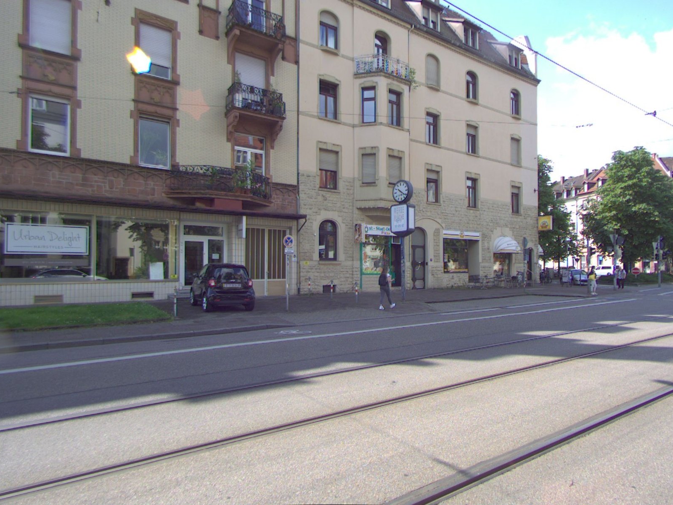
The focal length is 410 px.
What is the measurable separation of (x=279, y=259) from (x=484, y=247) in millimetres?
15433

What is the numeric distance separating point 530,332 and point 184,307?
10.2 metres

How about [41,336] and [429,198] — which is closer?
[41,336]

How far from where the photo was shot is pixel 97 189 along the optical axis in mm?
15260

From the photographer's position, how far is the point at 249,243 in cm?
1898

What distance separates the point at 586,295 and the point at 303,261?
50.9 feet

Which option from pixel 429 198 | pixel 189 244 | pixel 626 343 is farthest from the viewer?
pixel 429 198

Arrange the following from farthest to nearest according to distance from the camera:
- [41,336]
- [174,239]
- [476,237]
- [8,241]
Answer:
[476,237]
[174,239]
[8,241]
[41,336]

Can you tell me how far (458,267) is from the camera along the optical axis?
27080 mm

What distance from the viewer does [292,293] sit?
1883 cm

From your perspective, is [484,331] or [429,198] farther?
[429,198]

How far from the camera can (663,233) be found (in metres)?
41.2

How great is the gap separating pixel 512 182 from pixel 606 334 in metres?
23.7

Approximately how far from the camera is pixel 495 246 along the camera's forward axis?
93.5ft

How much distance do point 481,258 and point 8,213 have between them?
83.7ft

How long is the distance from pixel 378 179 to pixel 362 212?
1861mm

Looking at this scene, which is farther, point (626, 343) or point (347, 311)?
point (347, 311)

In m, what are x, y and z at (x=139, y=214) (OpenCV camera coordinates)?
(-7.64, -1.42, 16.03)

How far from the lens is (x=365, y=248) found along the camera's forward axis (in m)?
26.9

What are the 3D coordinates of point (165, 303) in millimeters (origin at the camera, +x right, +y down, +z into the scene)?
(-5858, 1693, 14209)

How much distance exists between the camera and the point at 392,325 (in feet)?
35.3

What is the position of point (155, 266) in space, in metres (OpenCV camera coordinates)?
(-7.24, 0.52, 16.58)

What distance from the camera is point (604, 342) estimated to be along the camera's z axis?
7954mm
